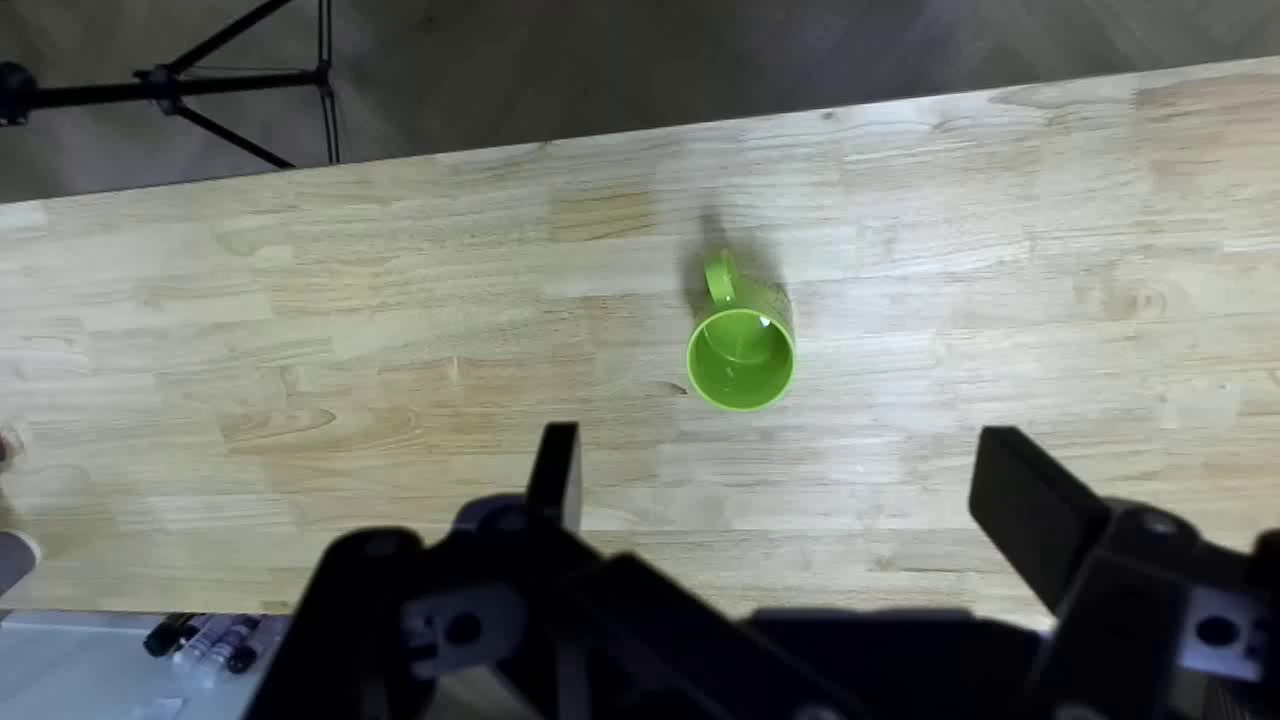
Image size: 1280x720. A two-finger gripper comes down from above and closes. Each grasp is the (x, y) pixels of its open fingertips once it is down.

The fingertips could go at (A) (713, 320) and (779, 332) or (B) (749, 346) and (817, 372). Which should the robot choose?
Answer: B

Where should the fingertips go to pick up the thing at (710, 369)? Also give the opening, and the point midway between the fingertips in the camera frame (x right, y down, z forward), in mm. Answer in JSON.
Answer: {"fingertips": [[685, 346], [795, 321]], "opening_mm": 90, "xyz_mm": [76, -23, 587]}

